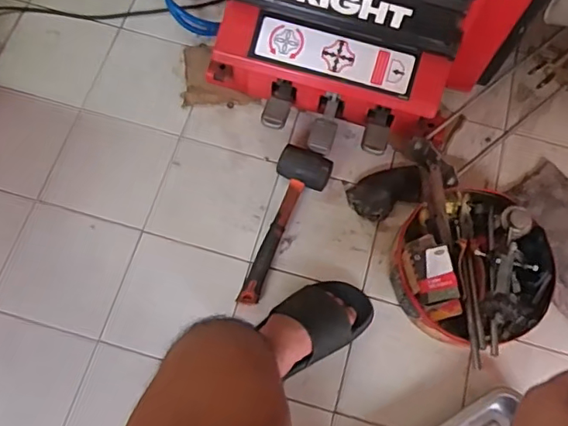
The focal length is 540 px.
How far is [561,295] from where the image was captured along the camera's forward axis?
909mm

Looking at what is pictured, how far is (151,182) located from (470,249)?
0.559 metres

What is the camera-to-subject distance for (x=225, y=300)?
2.963 feet

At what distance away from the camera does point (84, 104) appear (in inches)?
39.74

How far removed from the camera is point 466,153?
41.09 inches

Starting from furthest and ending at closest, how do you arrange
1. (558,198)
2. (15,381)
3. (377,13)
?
1. (558,198)
2. (15,381)
3. (377,13)

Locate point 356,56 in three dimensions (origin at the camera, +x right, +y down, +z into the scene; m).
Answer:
(0.105, -0.230, 0.791)

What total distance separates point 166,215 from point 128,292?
14.7 cm

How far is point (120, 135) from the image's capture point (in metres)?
0.995

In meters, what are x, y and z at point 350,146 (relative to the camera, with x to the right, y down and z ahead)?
(0.126, -0.125, 1.021)

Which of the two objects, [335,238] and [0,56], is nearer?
[335,238]

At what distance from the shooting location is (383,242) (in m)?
0.950

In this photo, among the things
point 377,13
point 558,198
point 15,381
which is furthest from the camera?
point 558,198

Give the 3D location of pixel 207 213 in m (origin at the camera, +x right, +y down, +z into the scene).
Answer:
(-0.136, 0.001, 0.952)

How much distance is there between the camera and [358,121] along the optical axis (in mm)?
979

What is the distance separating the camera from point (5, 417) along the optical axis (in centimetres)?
83.6

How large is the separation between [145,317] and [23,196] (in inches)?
11.85

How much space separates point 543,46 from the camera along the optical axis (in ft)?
3.423

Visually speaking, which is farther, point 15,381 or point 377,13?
point 15,381

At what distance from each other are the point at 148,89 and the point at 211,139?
0.157m

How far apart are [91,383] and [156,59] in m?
0.600

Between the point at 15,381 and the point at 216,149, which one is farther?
the point at 216,149

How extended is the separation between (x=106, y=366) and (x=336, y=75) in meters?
0.580
